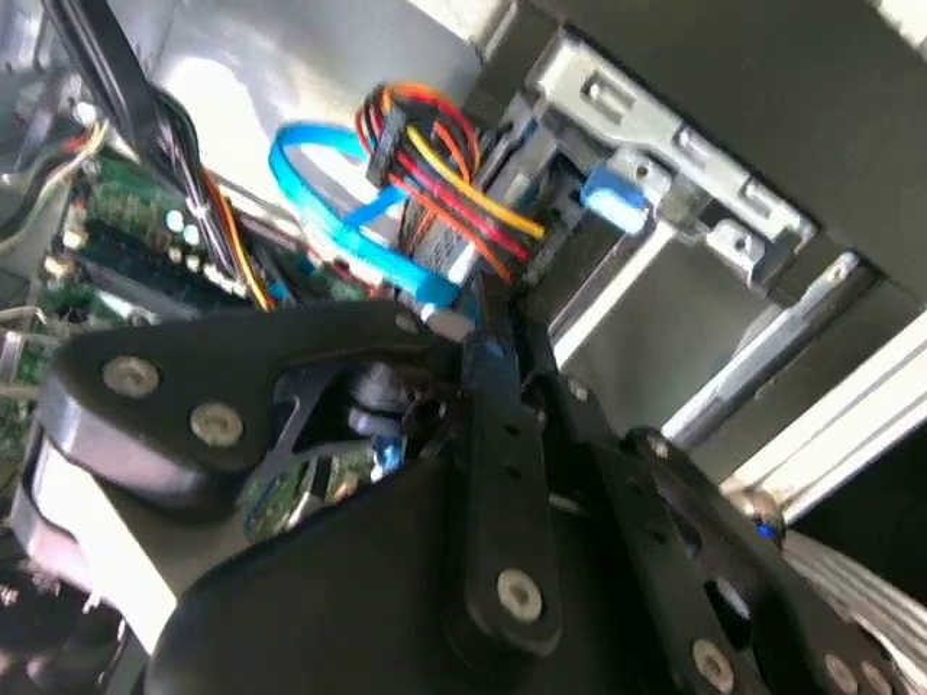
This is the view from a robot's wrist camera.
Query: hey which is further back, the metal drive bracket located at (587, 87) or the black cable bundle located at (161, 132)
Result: the black cable bundle
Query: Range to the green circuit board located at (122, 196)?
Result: 27.9 cm
